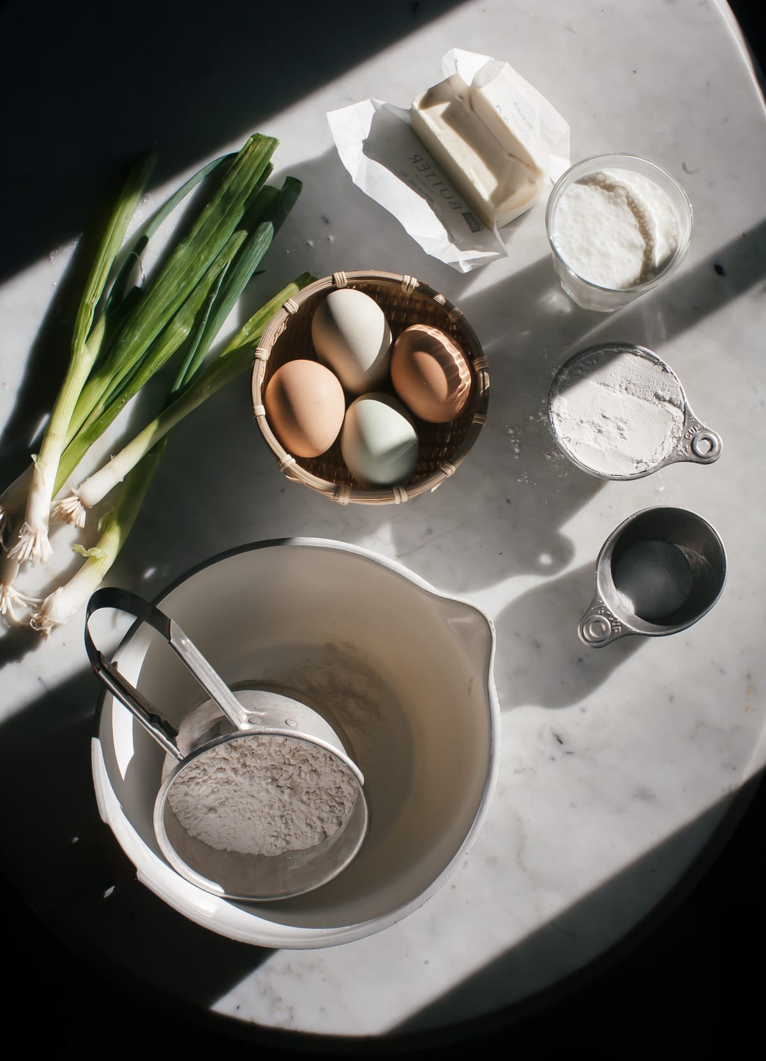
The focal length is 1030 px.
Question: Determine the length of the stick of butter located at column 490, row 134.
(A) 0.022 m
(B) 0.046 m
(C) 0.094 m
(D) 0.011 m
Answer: (C) 0.094 m

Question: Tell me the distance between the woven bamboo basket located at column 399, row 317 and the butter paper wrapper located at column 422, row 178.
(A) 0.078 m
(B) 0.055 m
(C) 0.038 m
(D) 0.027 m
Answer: (A) 0.078 m

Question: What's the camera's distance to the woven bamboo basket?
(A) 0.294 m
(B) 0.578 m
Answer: (B) 0.578 m

